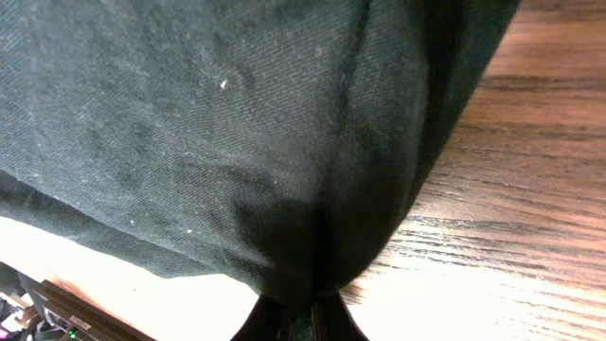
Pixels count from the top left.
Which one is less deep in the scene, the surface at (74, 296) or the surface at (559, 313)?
surface at (559, 313)
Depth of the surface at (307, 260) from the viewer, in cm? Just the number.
9.4
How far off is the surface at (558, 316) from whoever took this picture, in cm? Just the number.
6.9
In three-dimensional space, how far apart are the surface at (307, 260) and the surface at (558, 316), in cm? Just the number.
6.2
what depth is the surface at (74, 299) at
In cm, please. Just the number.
43.4
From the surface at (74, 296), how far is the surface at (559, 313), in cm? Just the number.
55.1
